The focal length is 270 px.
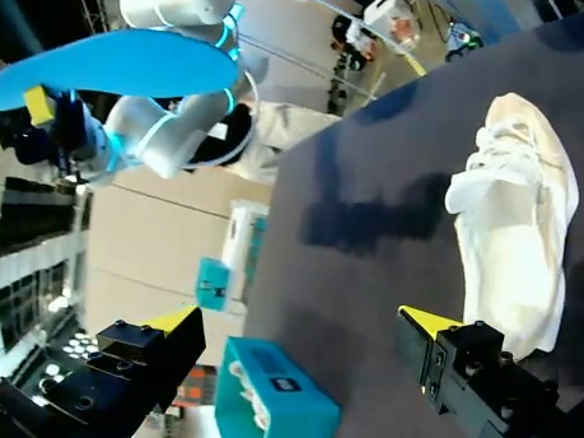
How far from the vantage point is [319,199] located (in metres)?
0.69

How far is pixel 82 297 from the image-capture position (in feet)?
19.34

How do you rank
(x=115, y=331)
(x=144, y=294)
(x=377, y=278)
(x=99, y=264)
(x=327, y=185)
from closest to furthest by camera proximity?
(x=115, y=331) → (x=377, y=278) → (x=327, y=185) → (x=99, y=264) → (x=144, y=294)

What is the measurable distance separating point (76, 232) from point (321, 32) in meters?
7.51

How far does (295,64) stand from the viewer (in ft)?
7.41

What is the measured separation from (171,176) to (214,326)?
7.556 ft

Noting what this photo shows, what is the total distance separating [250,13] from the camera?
198.2cm

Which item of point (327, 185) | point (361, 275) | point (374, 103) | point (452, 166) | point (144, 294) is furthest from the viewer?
point (144, 294)

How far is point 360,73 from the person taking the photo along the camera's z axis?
2.23m

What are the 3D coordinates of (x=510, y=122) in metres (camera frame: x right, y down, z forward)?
(0.214, -0.092, 0.186)

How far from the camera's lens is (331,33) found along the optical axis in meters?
2.34

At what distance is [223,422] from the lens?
0.61 meters

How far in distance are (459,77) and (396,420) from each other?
55.0 centimetres

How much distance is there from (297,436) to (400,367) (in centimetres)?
22.4

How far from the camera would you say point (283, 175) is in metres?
1.00

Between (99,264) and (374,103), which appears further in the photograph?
(99,264)

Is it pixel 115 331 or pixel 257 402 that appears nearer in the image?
pixel 115 331

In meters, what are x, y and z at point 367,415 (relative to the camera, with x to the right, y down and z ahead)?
(0.119, 0.324, 0.342)

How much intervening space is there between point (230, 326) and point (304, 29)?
3.04 meters

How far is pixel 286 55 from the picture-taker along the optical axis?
7.189 feet

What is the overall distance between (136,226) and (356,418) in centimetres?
213.7

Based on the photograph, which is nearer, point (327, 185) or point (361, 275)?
point (361, 275)

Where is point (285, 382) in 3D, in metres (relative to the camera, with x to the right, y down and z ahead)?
(-0.015, 0.332, 0.475)
